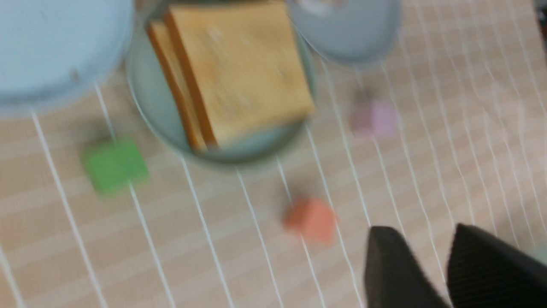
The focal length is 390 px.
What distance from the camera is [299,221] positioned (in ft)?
1.228

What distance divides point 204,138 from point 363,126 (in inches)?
7.78

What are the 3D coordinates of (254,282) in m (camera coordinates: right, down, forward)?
(-0.020, 0.117, 0.365)

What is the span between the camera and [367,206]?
0.453m

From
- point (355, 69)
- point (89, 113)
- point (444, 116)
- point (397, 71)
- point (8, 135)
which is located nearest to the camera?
point (8, 135)

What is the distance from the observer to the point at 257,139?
1.244ft

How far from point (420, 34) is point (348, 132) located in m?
0.202

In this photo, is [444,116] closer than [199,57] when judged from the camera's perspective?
No

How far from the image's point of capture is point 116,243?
1.001ft

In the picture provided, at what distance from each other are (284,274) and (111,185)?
19.1 cm

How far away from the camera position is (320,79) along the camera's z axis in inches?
16.98

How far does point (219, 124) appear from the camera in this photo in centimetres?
31.2

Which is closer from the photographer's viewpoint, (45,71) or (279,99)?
(45,71)

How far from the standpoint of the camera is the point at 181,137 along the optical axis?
33.5 centimetres

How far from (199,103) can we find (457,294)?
24.5 cm

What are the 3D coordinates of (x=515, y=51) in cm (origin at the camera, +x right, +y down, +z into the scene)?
(41.4, -18.5, 67.0)

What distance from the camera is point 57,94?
28.0 cm

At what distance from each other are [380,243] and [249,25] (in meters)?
0.274

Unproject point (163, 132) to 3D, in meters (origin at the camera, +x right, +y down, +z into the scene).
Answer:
(-0.095, -0.022, 0.324)

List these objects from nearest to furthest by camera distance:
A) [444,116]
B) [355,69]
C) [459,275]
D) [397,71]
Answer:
[459,275]
[355,69]
[397,71]
[444,116]

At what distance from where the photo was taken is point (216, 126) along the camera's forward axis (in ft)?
1.017

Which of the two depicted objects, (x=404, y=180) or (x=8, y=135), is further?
(x=404, y=180)

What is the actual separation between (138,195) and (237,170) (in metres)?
0.086
